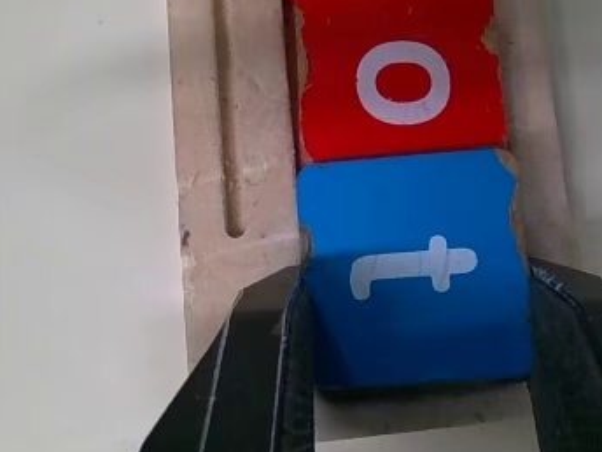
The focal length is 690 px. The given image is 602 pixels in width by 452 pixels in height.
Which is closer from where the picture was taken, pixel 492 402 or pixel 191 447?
pixel 191 447

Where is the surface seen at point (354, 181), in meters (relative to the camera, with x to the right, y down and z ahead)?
(0.009, -0.007, 0.109)

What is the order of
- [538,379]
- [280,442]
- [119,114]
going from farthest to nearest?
[119,114] > [538,379] > [280,442]

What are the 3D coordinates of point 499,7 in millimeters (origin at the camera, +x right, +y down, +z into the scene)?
(37, -41, 126)

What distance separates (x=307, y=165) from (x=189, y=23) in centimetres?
3.8

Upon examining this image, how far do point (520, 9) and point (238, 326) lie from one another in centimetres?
8.6

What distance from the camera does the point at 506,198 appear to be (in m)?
0.106

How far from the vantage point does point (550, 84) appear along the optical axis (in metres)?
0.124

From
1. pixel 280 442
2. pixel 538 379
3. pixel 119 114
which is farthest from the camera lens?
pixel 119 114

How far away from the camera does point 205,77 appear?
0.125 m

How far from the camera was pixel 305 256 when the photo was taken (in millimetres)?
99

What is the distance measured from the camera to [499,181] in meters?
0.107

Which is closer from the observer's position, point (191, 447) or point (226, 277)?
point (191, 447)

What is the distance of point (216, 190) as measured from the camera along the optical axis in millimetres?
120

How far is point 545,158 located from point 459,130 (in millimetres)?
22

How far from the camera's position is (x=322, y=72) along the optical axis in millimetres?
114

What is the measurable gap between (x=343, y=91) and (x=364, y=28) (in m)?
0.012

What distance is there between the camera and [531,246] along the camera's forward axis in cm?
11.9

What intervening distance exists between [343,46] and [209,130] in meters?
0.028

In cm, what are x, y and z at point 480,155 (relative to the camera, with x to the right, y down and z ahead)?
(2.9, -1.1, 10.8)

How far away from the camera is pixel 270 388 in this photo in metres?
0.068
